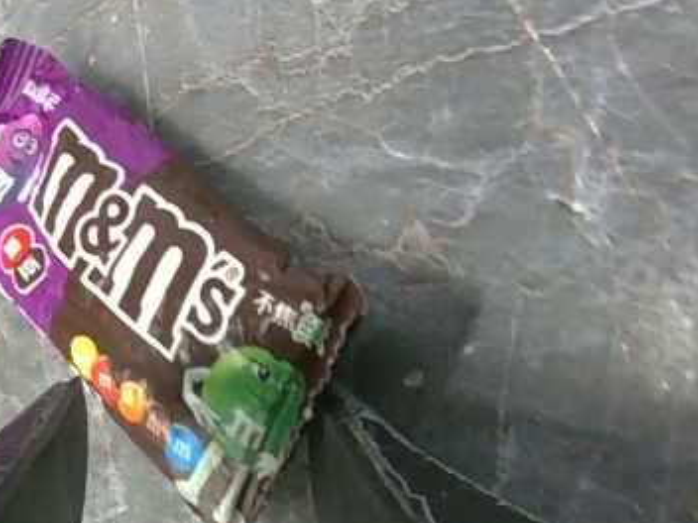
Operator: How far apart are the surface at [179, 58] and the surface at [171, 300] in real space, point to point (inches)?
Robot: 2.4 in.
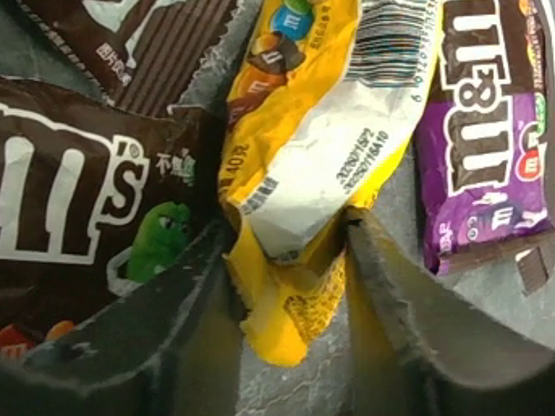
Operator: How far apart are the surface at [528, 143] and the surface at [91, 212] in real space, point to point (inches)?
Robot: 6.2 in.
